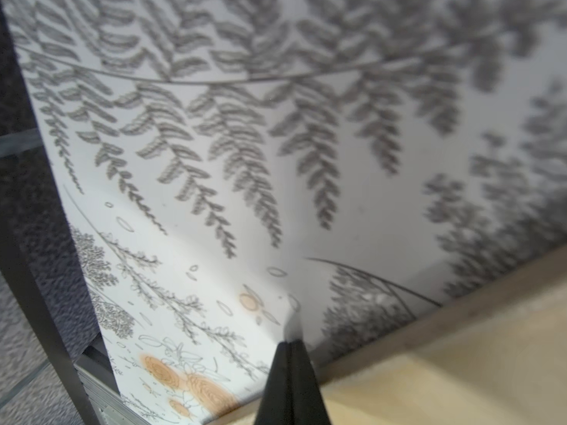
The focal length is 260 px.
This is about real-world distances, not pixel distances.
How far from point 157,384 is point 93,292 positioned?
3.03 inches

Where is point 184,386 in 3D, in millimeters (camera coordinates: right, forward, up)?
(-60, 161, -98)

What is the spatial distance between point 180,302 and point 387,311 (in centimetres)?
8.6

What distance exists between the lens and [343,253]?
0.07 metres

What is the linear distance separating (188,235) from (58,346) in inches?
9.54

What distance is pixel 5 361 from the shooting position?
19.4cm

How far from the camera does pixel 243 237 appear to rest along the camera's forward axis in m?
0.08

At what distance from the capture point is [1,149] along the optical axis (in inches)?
5.58

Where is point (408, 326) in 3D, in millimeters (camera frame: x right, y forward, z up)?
(34, 70, -29)

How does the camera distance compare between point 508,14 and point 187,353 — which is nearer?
point 508,14

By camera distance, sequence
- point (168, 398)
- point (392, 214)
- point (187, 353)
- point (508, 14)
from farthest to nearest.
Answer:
point (168, 398) → point (187, 353) → point (392, 214) → point (508, 14)

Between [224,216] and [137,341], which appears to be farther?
[137,341]

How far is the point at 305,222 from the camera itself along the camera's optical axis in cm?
6.7

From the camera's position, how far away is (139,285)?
0.12 metres

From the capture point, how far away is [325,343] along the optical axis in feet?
0.29

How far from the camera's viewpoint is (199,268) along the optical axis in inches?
3.83

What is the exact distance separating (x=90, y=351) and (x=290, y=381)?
0.29 meters

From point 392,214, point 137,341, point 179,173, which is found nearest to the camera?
point 392,214

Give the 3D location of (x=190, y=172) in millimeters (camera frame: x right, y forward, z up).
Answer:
(-27, 76, 11)

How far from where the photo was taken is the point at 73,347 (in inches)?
9.93

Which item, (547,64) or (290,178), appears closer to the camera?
(547,64)

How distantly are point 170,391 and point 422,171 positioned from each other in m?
0.20

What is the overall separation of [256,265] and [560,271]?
0.07 metres
